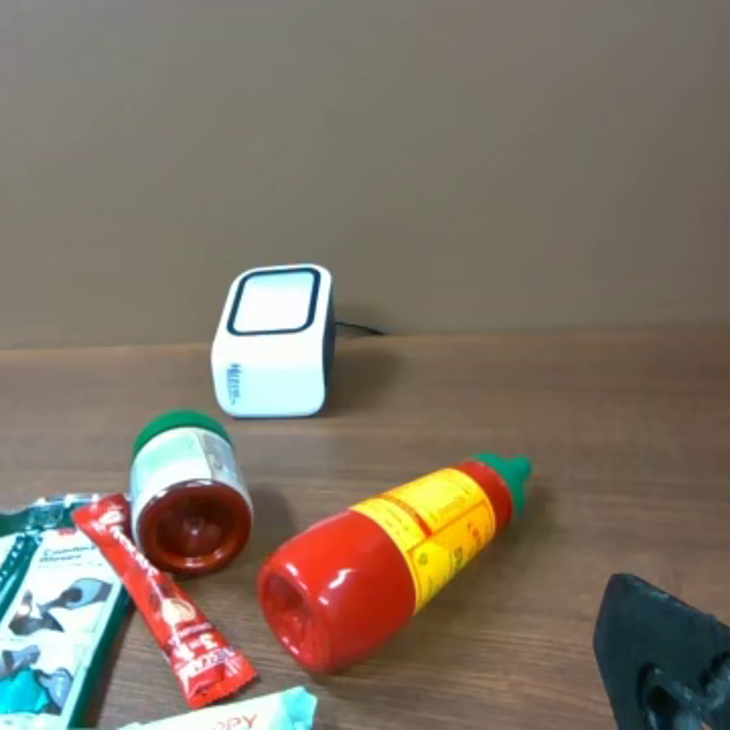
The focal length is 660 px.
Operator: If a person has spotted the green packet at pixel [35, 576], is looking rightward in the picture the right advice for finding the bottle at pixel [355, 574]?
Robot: yes
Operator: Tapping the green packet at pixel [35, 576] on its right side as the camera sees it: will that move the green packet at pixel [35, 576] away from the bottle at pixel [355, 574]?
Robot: yes
